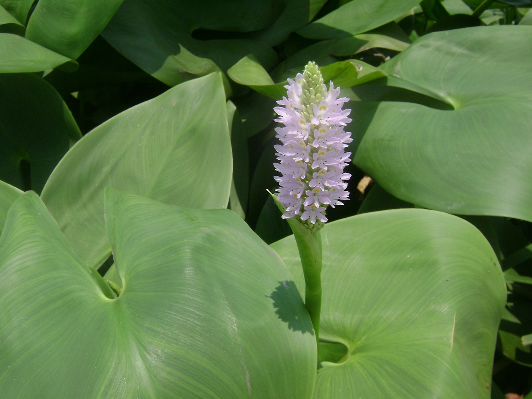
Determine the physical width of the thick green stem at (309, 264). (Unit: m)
0.010 m
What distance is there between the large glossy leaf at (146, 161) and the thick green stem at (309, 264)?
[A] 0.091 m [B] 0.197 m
[B]
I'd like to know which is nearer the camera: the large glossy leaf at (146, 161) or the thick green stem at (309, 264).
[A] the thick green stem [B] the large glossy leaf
[A]
